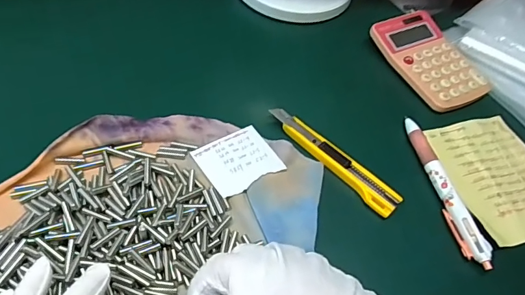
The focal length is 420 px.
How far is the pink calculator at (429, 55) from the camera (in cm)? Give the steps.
Edges: (391, 17), (467, 105)
Physical size across the view ≈ 11.5 cm
Size in pixels = √((467 - 391)² + (105 - 17)²) = 116 px
Depth = focal length × physical size / size in pixels = 420 × 11.5 / 116 = 41.6 cm
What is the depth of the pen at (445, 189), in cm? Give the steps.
Edges: (404, 120), (492, 269)
Physical size across the view ≈ 14.1 cm
Size in pixels = √((492 - 404)² + (269 - 120)²) = 173 px
Depth = focal length × physical size / size in pixels = 420 × 14.1 / 173 = 34.2 cm
